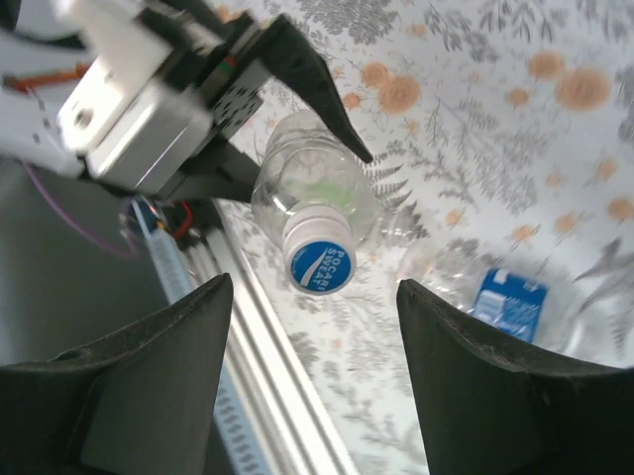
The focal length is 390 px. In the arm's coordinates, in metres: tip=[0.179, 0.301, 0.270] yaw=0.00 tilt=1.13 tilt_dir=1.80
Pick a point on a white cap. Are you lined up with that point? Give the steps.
White cap: at (318, 247)
Spot straight below the gripper: (325, 288)
Error right in the image ≈ 0.002 m
Error up in the image ≈ 0.014 m
Image right, in the arm's axes = (cos(yaw), sin(yaw)) = (cos(0.00), sin(0.00)) = (1.000, 0.000)
Image up, in the arm's axes = (-sin(yaw), cos(yaw)) = (0.000, 1.000)
Move = error right × image right + error up × image up = 0.002 × (1.000, 0.000) + 0.014 × (0.000, 1.000) = (0.002, 0.014) m
Target = tip + move = (0.179, 0.301) + (0.002, 0.014) = (0.181, 0.315) m
Distance to move = √(0.002² + 0.014²) = 0.014 m
Lined up (within 0.02 m)? 0.014 < 0.02, so yes
